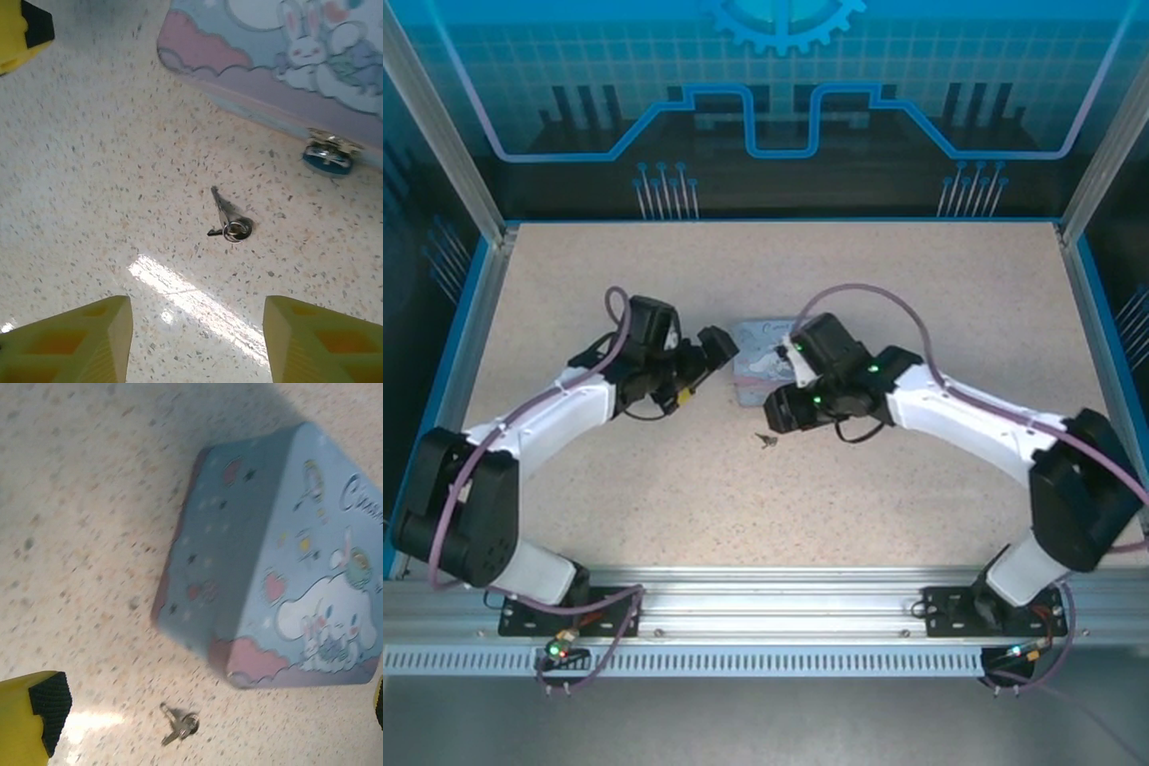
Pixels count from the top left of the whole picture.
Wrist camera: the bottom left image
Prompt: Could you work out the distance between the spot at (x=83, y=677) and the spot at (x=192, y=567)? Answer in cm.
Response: 8.7 cm

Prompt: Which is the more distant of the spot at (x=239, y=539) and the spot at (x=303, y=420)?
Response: the spot at (x=303, y=420)

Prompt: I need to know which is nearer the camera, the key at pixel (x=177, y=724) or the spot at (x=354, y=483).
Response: the spot at (x=354, y=483)

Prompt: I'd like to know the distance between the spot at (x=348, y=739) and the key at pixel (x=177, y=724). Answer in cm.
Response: 32.0 cm

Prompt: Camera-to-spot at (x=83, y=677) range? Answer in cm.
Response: 17.7 cm

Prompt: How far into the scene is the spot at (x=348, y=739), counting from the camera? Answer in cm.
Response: 41.1 cm

